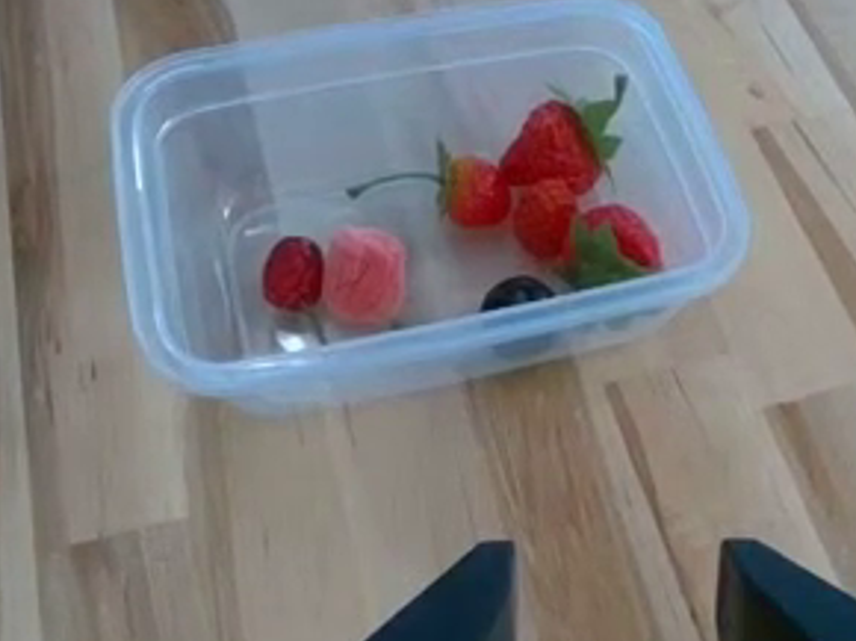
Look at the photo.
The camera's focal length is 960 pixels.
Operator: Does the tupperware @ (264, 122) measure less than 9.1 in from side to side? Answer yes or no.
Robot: yes
